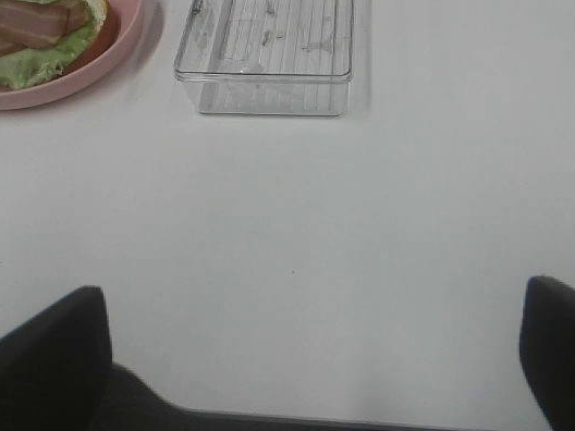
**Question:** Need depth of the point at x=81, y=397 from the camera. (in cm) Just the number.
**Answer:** 10.9

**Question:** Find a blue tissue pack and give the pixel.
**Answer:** no blue tissue pack visible

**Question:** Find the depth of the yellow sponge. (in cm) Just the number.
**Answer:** not in this picture

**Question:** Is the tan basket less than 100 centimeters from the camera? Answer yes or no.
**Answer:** not in view

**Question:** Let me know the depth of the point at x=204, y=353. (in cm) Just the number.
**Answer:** 33.8

